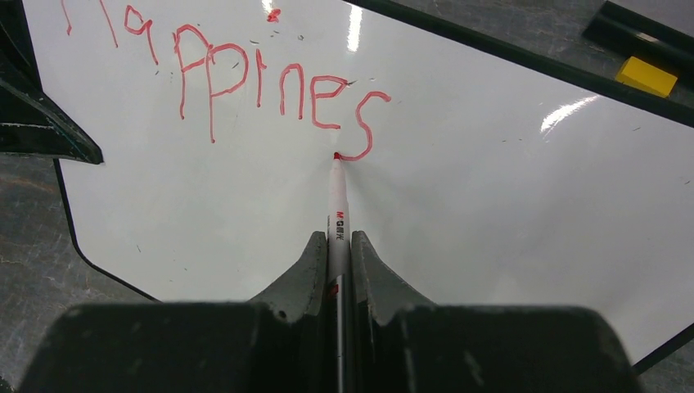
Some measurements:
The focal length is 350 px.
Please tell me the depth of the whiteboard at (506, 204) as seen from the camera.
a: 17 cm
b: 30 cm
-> a
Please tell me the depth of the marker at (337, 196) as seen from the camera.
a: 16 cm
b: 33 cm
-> a
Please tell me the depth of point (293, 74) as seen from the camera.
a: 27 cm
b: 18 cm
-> b
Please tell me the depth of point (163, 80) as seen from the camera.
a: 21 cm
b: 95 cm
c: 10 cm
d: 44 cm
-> a
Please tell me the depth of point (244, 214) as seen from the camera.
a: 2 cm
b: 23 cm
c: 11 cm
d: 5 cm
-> b
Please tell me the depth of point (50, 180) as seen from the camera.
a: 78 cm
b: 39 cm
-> b
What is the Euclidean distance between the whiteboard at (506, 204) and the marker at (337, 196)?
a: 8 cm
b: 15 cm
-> a
